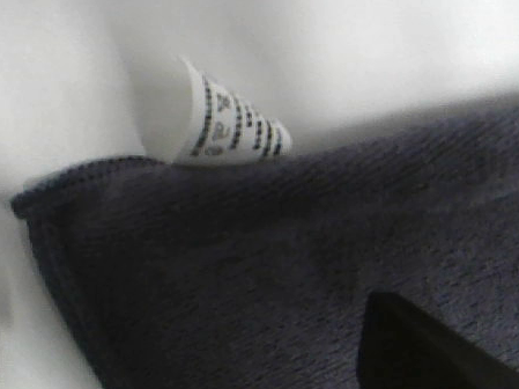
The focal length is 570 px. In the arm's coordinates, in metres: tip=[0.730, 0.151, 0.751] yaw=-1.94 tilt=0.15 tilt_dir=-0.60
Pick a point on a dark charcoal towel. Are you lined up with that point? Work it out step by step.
Dark charcoal towel: at (209, 288)
Going straight down, the gripper lands at: (173, 298)
Offset right in the picture ≈ 0.009 m
Offset up in the picture ≈ 0.002 m
Picture right, in the arm's axes = (cos(yaw), sin(yaw)) = (cos(-1.94), sin(-1.94)) = (-0.361, -0.933)
Picture up, in the arm's axes = (-sin(yaw), cos(yaw)) = (0.933, -0.361)
Move = offset right * picture right + offset up * picture up = 0.009 * (-0.361, -0.933) + 0.002 * (0.933, -0.361) = (-0.001, -0.009) m
New position = tip + move = (0.730, 0.151) + (-0.001, -0.009) = (0.729, 0.142) m
Distance to move = sqrt((-0.001)^2 + (-0.009)^2) = 0.009 m
Lined up (within 0.02 m)? 0.009 < 0.02, so yes
